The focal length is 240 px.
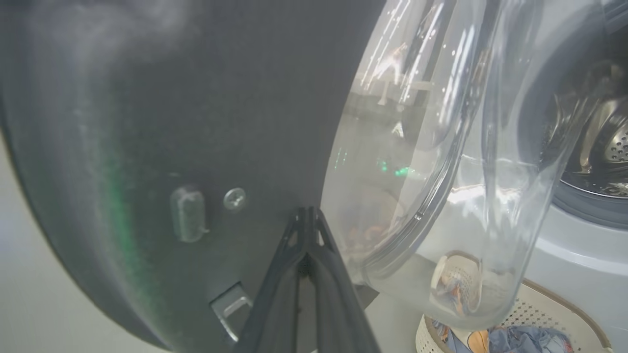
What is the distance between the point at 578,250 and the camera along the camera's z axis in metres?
0.373

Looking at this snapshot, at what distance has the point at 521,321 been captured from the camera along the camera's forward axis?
0.458 m

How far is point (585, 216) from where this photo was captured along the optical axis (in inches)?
14.08

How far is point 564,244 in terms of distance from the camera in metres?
0.382

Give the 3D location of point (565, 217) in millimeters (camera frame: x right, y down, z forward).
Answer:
(408, 74, 373)

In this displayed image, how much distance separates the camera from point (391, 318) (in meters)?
0.499

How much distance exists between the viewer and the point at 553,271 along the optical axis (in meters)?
0.410

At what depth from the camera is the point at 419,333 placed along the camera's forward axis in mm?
466

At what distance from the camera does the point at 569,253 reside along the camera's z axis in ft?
1.251

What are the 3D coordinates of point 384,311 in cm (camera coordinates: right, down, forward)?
(15.1, 29.8, 51.3)

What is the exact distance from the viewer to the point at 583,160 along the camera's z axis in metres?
0.352
